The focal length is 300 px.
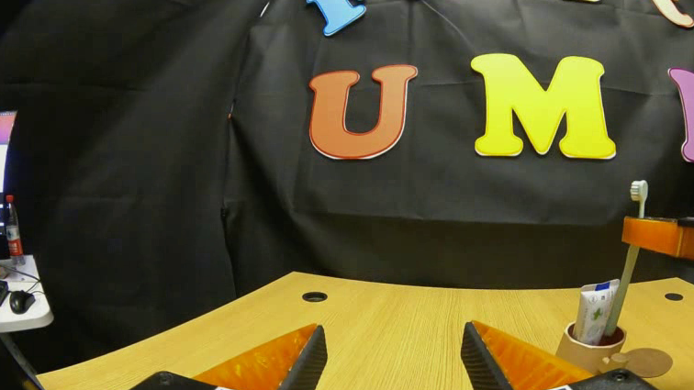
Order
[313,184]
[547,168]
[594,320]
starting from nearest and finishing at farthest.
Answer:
[594,320], [547,168], [313,184]

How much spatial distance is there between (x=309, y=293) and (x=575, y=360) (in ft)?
1.547

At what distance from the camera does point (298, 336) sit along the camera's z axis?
0.417ft

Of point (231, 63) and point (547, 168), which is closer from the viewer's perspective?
point (547, 168)

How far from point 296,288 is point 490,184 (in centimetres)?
46.8

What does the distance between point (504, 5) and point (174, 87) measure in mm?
856

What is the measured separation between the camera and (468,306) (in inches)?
17.75

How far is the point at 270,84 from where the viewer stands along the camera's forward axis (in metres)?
0.727

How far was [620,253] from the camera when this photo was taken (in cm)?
42.8

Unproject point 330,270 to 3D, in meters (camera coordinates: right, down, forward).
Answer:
(-0.042, 0.203, 0.684)

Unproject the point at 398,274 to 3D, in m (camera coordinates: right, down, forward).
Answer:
(0.112, 0.203, 0.626)

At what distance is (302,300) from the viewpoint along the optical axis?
508 mm

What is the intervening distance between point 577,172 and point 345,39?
2.277 ft

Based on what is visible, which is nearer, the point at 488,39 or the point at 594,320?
the point at 594,320

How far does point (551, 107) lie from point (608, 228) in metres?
0.332

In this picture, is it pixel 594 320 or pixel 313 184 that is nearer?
pixel 594 320

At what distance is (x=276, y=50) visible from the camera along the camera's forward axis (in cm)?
73.5

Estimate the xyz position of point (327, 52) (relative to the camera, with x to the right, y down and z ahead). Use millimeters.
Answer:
(-69, -442, 723)

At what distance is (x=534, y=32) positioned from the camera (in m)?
0.505

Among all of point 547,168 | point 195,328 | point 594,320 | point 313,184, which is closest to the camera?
point 594,320

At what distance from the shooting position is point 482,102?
22.32 inches

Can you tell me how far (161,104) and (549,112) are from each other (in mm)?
877

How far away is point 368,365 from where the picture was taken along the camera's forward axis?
0.300 m
